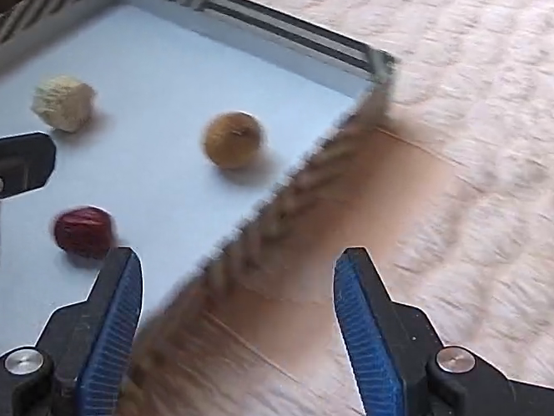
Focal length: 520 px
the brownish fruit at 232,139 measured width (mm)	27
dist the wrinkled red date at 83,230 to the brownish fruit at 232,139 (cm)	7.5
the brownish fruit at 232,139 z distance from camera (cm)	22.6
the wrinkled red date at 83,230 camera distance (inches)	7.9
